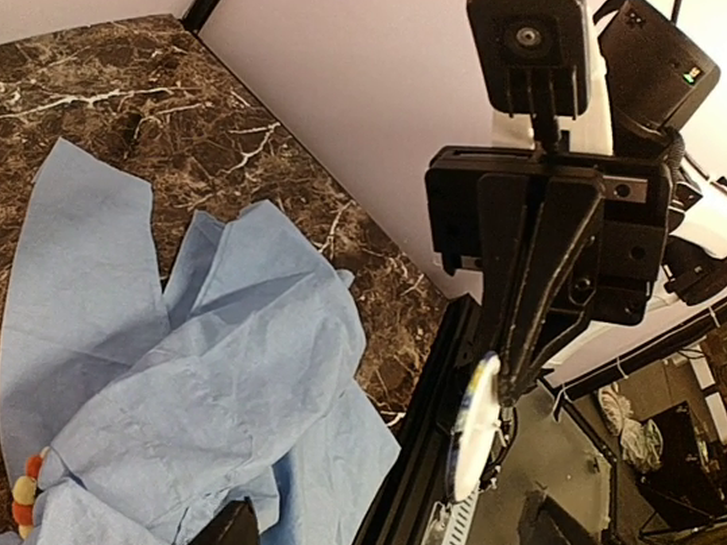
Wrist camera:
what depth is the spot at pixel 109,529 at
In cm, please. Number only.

17.7

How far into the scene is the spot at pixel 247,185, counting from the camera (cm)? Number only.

59.3

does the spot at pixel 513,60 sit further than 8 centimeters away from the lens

Yes.

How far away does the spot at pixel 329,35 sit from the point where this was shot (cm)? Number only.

68.7

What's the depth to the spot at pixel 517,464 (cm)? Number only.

66.1

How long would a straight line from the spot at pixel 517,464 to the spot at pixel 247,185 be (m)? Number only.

0.580

